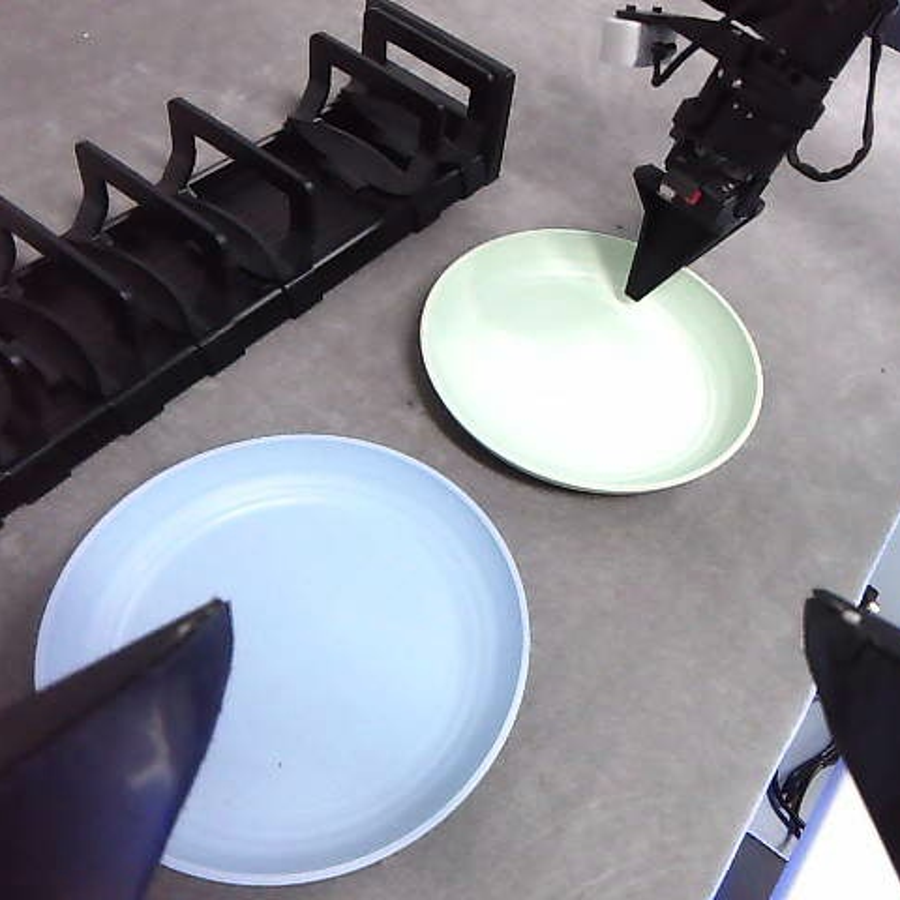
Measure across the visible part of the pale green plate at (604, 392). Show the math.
Actual size ≈ 20.0 cm
Opposite edges: (437, 283), (744, 441)
Apparent size = √((744 - 437)² + (441 - 283)²) = 345 px
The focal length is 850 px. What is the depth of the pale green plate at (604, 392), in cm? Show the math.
Distance from the camera = focal length × actual size / apparent size = 850 × 20.0 / 345 = 49.3 cm
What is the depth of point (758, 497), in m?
0.477
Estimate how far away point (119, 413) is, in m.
0.421
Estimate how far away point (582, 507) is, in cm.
45.5
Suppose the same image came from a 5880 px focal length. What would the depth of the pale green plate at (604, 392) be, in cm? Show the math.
Distance from the camera = focal length × actual size / apparent size = 5880 × 20.0 / 345 = 340.9 cm
